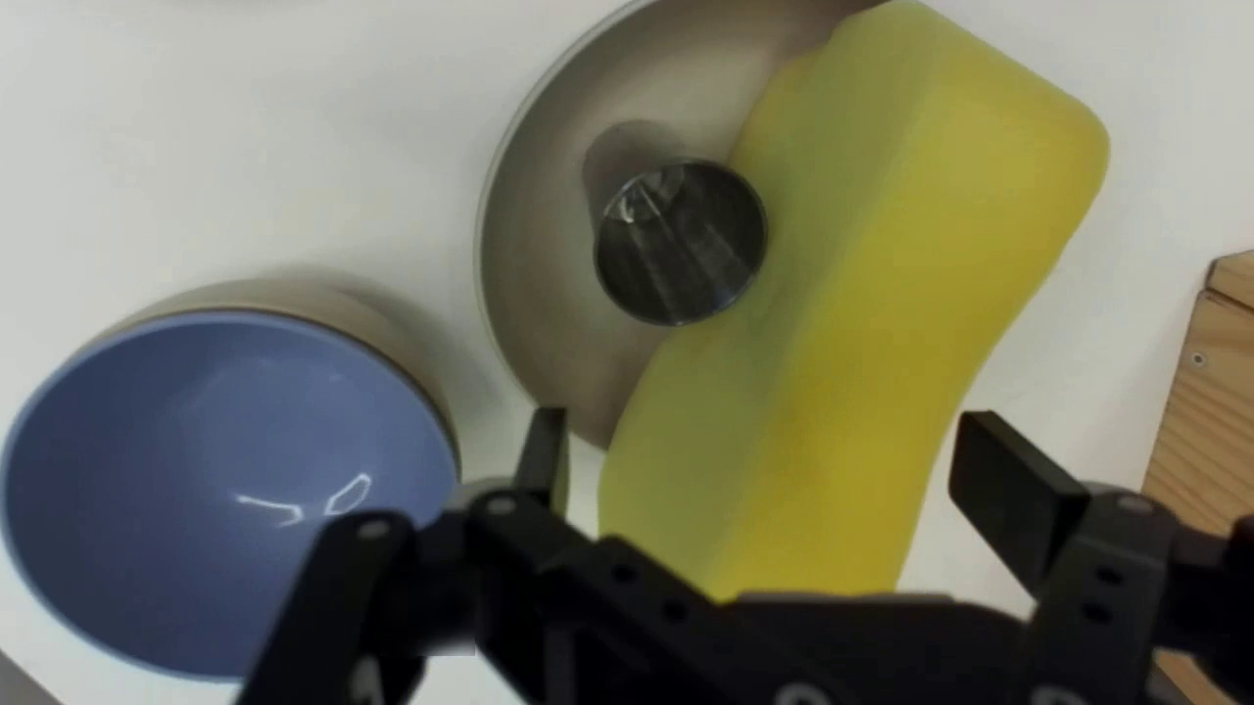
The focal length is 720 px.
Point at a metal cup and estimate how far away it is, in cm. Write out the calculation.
Location: (681, 246)
Edge pixels: (598, 274), (763, 212)
Size in the image = sqrt((763 - 598)^2 + (274 - 212)^2) = 176 px
Actual size ≈ 5.8 cm
Distance = focal length * actual size / size in the image = 720 * 5.8 / 176 = 23.7 cm
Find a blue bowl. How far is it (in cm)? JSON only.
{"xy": [225, 471], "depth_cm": 32.1}
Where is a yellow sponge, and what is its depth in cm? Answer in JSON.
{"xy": [852, 342], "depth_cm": 21.1}
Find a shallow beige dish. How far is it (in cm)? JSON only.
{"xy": [529, 254], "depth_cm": 31.5}
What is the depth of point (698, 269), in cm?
25.7
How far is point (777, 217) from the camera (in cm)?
24.9
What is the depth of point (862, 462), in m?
0.218
